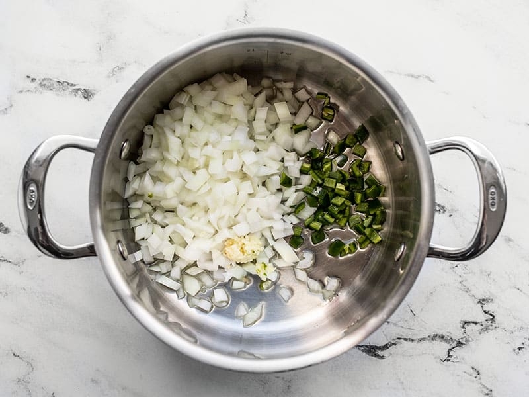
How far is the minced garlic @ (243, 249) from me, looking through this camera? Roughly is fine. approximately 63 cm
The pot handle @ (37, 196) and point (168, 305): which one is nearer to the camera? the pot handle @ (37, 196)
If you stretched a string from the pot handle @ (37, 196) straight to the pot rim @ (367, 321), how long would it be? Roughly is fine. approximately 25 cm
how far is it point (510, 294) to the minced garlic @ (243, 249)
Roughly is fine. approximately 22 cm
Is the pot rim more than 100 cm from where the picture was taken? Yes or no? no
